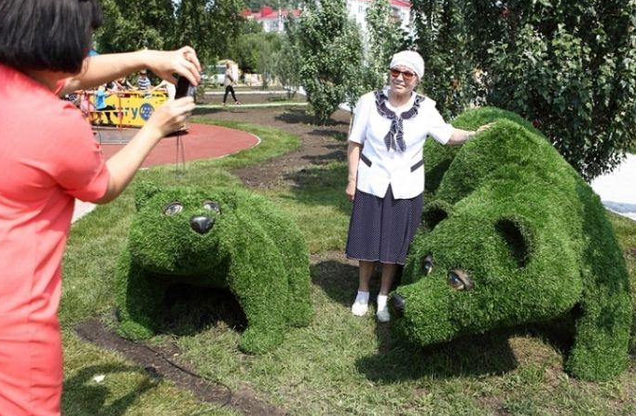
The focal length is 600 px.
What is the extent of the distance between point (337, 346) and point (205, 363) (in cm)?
95

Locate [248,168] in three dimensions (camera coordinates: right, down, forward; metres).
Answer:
(-1.36, -0.78, 11.84)

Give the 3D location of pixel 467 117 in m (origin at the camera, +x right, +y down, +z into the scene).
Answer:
(1.32, -0.80, 5.21)

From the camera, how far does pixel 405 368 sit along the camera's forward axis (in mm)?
4037

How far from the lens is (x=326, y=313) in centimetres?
494

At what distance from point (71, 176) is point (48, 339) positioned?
54 cm

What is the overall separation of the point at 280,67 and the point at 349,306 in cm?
3121

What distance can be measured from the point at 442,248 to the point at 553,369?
54.4 inches

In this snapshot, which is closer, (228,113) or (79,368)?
(79,368)

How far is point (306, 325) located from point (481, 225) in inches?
72.4

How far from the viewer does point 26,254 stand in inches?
73.6

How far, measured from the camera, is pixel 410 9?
9.07 metres

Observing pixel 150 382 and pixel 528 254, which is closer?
pixel 528 254

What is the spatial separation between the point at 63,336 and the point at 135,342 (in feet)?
1.85

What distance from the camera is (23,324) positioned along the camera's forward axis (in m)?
1.87

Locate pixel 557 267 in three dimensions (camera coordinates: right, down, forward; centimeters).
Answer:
(134, 33, 329)

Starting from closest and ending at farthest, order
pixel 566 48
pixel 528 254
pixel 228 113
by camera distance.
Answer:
1. pixel 528 254
2. pixel 566 48
3. pixel 228 113

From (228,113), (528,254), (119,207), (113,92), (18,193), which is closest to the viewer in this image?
(18,193)

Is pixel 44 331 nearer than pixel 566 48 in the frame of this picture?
Yes

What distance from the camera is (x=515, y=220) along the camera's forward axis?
3261 millimetres

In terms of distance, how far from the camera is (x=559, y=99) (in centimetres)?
552

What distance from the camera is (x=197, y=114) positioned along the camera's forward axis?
23229 mm

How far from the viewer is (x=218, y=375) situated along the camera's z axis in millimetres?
3996
